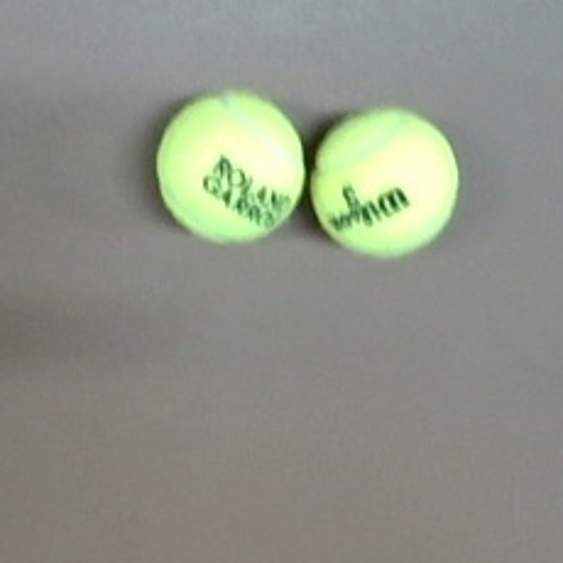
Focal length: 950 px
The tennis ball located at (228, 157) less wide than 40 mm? no
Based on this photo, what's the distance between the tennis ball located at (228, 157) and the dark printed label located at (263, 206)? 27 mm
